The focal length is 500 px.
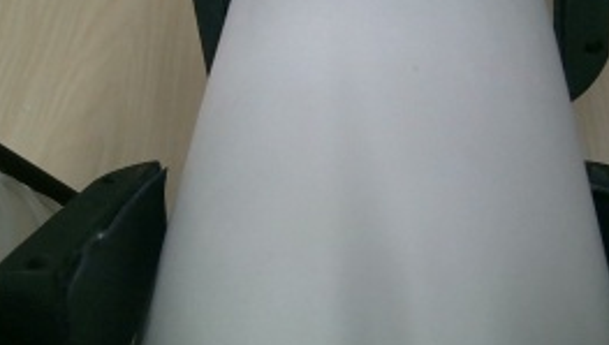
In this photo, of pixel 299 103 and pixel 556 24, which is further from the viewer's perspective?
pixel 556 24

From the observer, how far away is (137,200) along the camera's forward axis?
0.08m

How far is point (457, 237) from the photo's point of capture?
59 millimetres

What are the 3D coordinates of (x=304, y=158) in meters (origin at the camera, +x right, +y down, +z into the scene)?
(0.000, -0.002, 0.064)

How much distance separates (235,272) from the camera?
6.2cm

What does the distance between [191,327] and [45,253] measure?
0.071 feet

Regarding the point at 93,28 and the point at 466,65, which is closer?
the point at 466,65

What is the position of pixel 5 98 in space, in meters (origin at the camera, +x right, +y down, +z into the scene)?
(-0.152, -0.038, 0.257)

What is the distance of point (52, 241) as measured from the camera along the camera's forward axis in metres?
0.07

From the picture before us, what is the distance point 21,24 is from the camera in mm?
280

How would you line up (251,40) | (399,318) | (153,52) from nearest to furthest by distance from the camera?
(399,318)
(251,40)
(153,52)

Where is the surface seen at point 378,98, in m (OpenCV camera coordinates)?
(0.010, -0.010, 0.065)

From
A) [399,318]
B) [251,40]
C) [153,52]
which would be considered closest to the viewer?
[399,318]

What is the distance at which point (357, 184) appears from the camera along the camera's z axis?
61 mm

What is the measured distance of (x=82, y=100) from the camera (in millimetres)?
246

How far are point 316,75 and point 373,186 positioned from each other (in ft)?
0.06

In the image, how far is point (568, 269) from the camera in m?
0.06

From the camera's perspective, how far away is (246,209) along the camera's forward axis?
2.53 inches

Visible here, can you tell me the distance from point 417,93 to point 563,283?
0.03m

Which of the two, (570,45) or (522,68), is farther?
(570,45)

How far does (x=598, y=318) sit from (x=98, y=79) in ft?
0.79

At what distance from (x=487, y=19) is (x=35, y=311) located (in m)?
0.07

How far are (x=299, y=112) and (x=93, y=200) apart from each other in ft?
0.12
